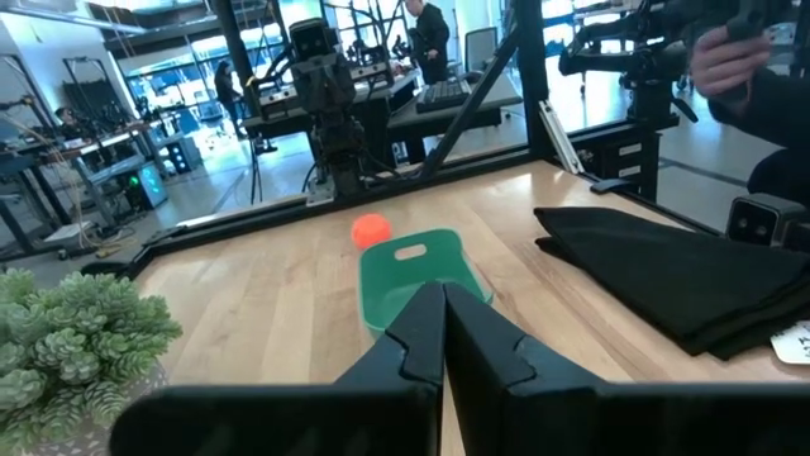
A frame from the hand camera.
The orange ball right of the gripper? No
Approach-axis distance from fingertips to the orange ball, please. Approximately 41.4cm
